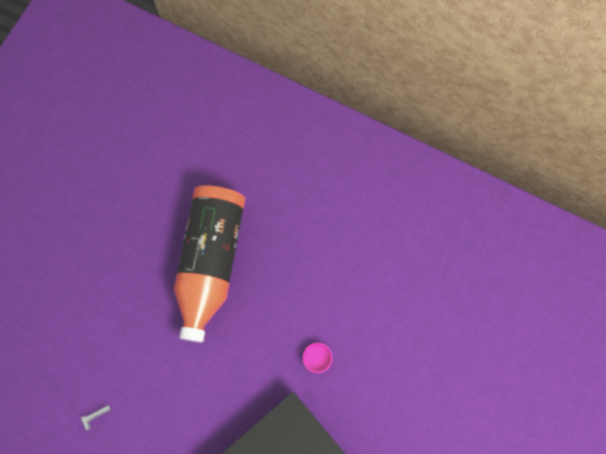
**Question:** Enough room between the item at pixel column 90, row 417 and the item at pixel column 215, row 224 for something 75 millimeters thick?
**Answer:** Yes.

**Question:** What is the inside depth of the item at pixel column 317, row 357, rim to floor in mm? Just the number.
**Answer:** 14

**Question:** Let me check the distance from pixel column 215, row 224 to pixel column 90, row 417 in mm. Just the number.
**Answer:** 295

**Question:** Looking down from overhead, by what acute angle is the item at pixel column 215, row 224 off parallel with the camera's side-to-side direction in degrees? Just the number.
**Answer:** 81

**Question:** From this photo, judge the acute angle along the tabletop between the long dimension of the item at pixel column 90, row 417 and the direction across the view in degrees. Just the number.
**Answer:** 27

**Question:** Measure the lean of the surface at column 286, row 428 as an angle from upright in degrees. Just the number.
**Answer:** 90

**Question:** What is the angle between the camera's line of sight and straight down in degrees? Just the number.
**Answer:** 14

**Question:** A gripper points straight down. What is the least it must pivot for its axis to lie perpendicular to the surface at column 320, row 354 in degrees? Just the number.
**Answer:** 1

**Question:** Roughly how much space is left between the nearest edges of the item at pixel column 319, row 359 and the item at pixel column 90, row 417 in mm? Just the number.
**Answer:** 256

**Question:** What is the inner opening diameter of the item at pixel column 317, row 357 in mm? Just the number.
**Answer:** 35

